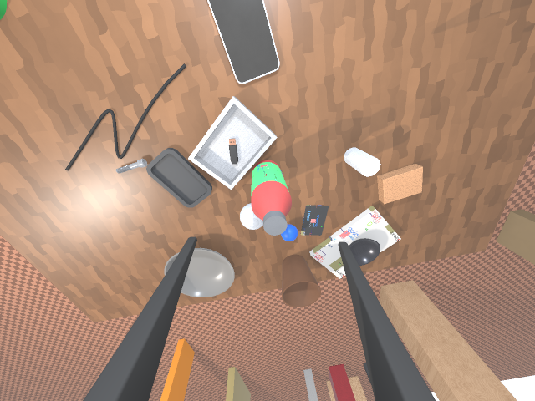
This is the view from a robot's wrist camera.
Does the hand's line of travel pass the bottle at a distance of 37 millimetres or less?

no

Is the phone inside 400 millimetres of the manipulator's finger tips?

yes

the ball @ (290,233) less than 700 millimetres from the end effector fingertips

yes

